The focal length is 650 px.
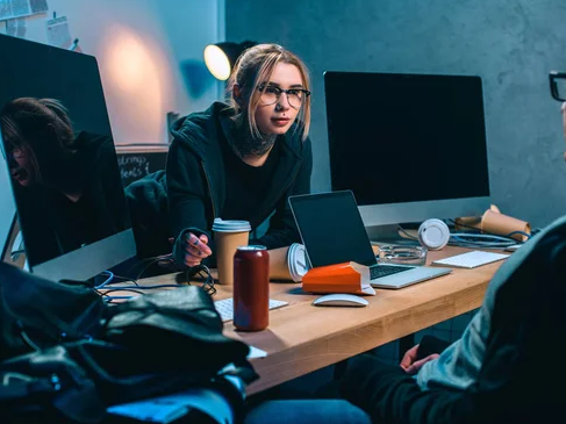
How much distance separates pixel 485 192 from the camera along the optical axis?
2365 millimetres

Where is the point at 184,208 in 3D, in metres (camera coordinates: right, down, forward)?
(-0.28, -0.01, 1.86)

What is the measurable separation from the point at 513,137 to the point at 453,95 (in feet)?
1.42

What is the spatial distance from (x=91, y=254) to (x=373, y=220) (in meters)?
1.00

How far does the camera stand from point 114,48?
321 cm

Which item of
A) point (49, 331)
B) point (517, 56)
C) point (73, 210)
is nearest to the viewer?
point (49, 331)

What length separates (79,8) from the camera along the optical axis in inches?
119

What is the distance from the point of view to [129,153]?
2998 mm

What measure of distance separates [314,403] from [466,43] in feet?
6.36

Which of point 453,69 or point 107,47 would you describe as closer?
point 453,69

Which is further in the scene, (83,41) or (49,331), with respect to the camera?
(83,41)

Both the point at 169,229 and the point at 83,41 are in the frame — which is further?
the point at 83,41

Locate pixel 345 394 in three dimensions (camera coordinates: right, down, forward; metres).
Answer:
(0.11, 0.33, 1.17)

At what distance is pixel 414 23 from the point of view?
8.98 feet

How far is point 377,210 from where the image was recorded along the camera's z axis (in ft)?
6.81

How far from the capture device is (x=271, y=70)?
196 centimetres

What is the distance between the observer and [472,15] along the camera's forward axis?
260 centimetres

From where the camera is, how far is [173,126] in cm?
208

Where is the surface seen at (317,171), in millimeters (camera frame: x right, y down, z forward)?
(169, -197, 3151)

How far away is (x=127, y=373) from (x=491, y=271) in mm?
1205

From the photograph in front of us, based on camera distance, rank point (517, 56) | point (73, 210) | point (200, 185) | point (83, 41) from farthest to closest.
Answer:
point (83, 41) > point (517, 56) > point (200, 185) > point (73, 210)

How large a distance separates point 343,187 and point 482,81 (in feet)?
3.18

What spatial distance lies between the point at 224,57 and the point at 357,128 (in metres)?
1.15
